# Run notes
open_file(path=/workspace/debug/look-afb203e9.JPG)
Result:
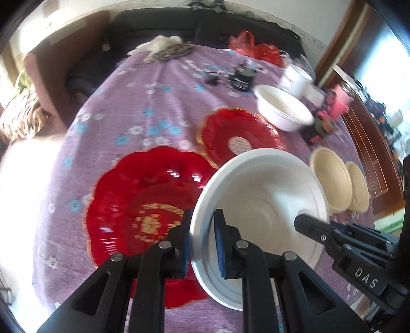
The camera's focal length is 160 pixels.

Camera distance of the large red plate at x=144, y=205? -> 21.3 cm
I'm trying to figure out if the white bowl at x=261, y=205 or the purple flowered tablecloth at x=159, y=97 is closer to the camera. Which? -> the white bowl
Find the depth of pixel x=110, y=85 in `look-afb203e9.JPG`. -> 30.3 cm
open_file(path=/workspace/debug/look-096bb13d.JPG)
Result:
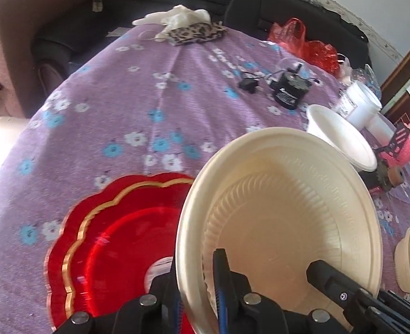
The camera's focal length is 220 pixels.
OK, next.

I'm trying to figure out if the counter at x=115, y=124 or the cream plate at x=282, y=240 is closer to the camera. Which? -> the cream plate
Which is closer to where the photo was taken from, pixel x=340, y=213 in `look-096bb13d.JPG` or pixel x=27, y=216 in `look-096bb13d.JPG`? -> pixel x=340, y=213 in `look-096bb13d.JPG`
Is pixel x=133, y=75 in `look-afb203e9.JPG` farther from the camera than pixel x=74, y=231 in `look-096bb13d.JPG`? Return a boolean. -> true
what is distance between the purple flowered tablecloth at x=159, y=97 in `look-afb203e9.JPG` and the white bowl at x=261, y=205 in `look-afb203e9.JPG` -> 30.0 cm
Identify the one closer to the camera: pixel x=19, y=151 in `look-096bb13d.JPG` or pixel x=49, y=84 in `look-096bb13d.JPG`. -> pixel x=19, y=151 in `look-096bb13d.JPG`
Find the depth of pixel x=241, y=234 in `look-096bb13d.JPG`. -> 13.5 cm
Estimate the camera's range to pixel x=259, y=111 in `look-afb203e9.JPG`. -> 32.4 cm
